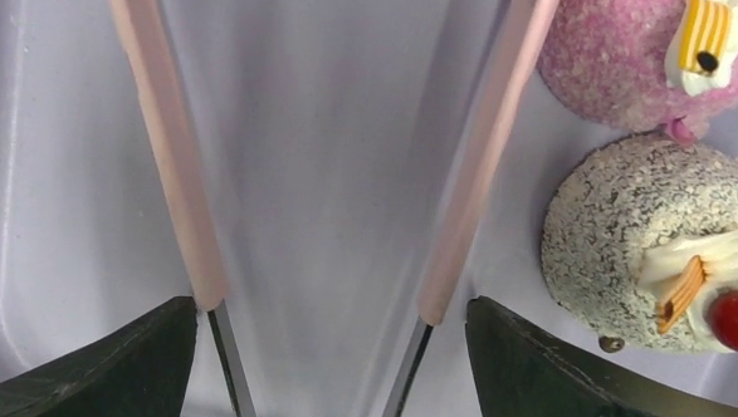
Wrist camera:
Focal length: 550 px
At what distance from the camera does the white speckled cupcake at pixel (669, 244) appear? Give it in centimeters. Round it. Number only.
12

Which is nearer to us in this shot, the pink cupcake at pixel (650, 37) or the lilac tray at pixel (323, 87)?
pink cupcake

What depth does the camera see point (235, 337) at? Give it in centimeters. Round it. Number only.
15

